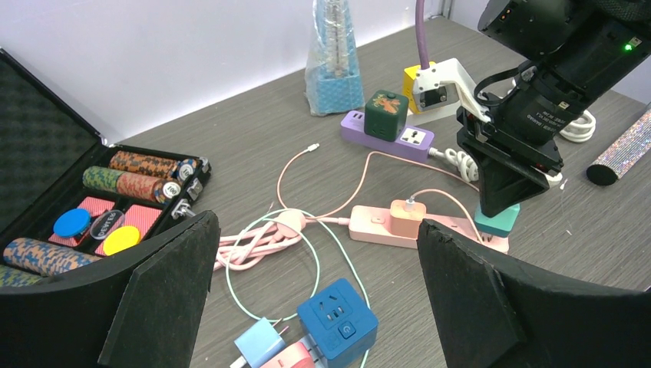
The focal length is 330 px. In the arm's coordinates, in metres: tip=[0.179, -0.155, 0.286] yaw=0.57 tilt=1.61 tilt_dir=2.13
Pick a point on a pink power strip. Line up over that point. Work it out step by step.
Pink power strip: pixel (369, 218)
Spot straight below the gripper: (340, 352)
Offset right in the picture ≈ 0.045 m
Offset up in the picture ≈ 0.186 m
Picture right, in the arm's axes = (cos(yaw), sin(yaw)) = (cos(0.57), sin(0.57)) = (0.842, 0.540)
Picture up, in the arm's axes = (-sin(yaw), cos(yaw)) = (-0.540, 0.842)
Move = offset right × picture right + offset up × picture up = 0.045 × (0.842, 0.540) + 0.186 × (-0.540, 0.842) = (-0.063, 0.181) m
Goal = tip + move = (0.179, -0.155) + (-0.063, 0.181) = (0.116, 0.026) m
Length of the move = √((-0.063)² + 0.181²) = 0.192 m
Lined up to begin with (within 0.02 m)? 0.192 ≥ 0.02, so no
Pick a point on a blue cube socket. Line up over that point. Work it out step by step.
Blue cube socket: pixel (340, 322)
Spot straight below the gripper: (340, 352)
Offset right in the picture ≈ 0.001 m
Offset up in the picture ≈ 0.026 m
Picture right, in the arm's axes = (cos(yaw), sin(yaw)) = (cos(0.57), sin(0.57)) = (0.842, 0.540)
Picture up, in the arm's axes = (-sin(yaw), cos(yaw)) = (-0.540, 0.842)
Move = offset right × picture right + offset up × picture up = 0.001 × (0.842, 0.540) + 0.026 × (-0.540, 0.842) = (-0.013, 0.022) m
Goal = tip + move = (0.179, -0.155) + (-0.013, 0.022) = (0.166, -0.133) m
Length of the move = √((-0.013)² + 0.022²) = 0.026 m
Lined up to begin with (within 0.02 m)? 0.026 ≥ 0.02, so no
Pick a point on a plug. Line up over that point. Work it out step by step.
Plug: pixel (259, 343)
Spot straight below the gripper: (340, 352)
Offset right in the picture ≈ -0.090 m
Offset up in the picture ≈ 0.028 m
Picture right, in the arm's axes = (cos(yaw), sin(yaw)) = (cos(0.57), sin(0.57)) = (0.842, 0.540)
Picture up, in the arm's axes = (-sin(yaw), cos(yaw)) = (-0.540, 0.842)
Move = offset right × picture right + offset up × picture up = -0.090 × (0.842, 0.540) + 0.028 × (-0.540, 0.842) = (-0.091, -0.025) m
Goal = tip + move = (0.179, -0.155) + (-0.091, -0.025) = (0.088, -0.180) m
Length of the move = √((-0.091)² + (-0.025)²) = 0.094 m
Lined up to begin with (within 0.02 m)? 0.094 ≥ 0.02, so no
